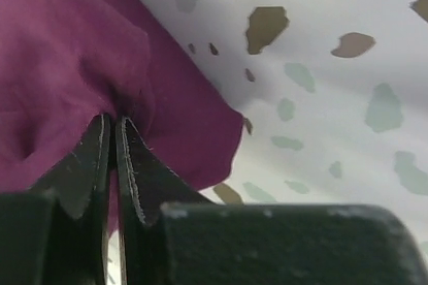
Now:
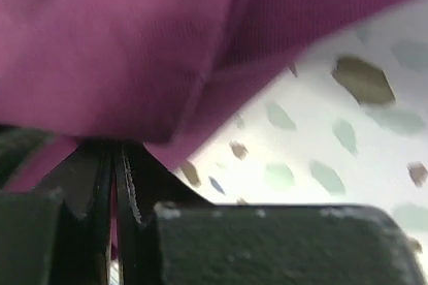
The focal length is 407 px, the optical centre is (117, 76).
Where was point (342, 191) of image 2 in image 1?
hidden
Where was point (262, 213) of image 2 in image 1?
on the gripper
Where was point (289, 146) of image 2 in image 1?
hidden
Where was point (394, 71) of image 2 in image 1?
[245, 197]
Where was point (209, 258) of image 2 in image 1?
on the gripper
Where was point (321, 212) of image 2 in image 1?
on the gripper
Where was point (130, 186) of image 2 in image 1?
on the gripper
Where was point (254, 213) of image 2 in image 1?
on the gripper
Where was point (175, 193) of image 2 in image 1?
on the gripper
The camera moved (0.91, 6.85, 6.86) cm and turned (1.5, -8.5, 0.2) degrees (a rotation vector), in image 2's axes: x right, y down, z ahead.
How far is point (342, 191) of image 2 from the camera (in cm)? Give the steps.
Same point in image 1: hidden, so can't triangulate
Depth ≈ 16.1 cm
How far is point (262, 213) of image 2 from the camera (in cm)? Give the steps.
Same point in image 1: it moves with the camera, so can't triangulate
Depth ≈ 3.3 cm
